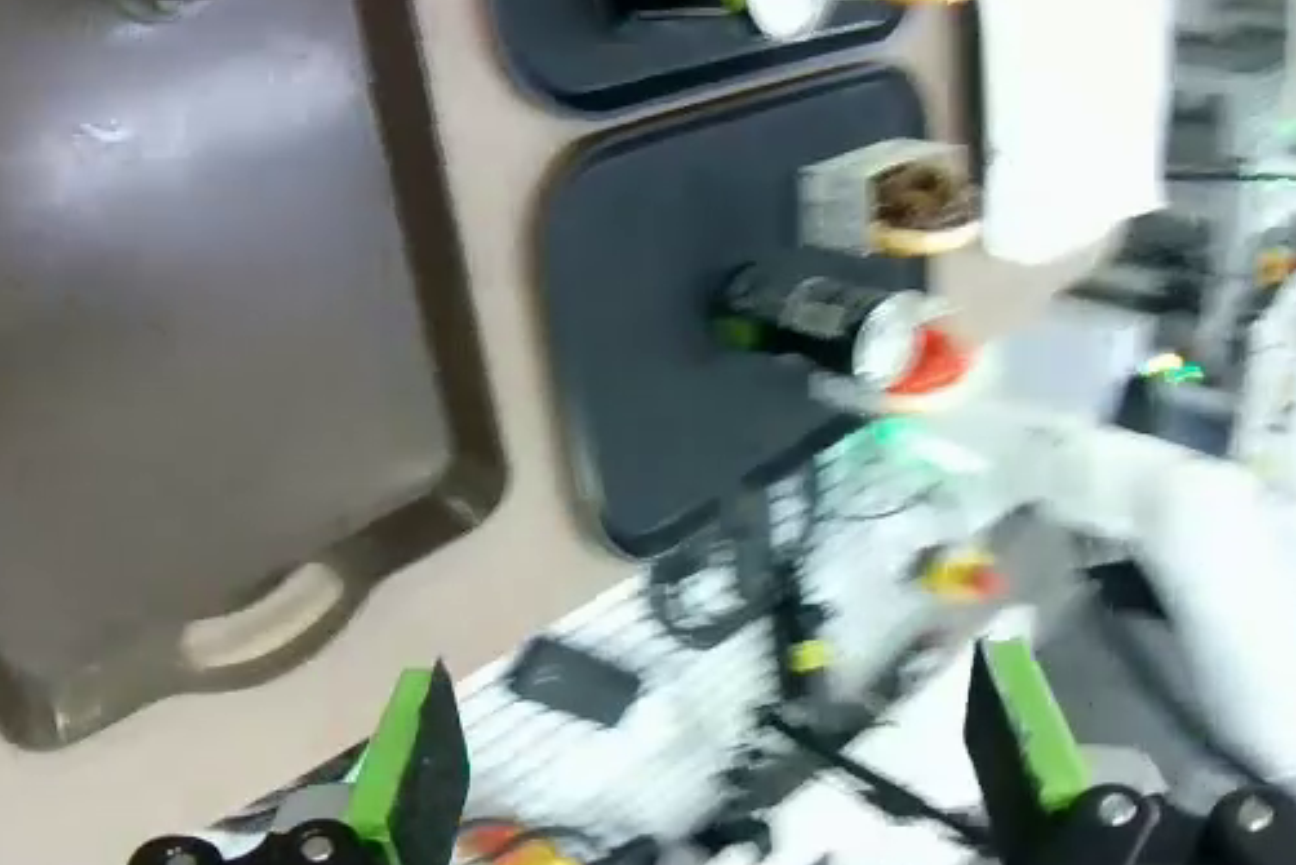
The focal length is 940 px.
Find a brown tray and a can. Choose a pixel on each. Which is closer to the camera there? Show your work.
Brown tray: pixel (171, 386), depth ≈ 35.9 cm
Can: pixel (848, 331), depth ≈ 49.1 cm
Depths: 35.9 < 49.1
Closer: brown tray
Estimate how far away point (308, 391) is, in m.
0.405
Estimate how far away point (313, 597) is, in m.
0.420
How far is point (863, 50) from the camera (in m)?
0.594
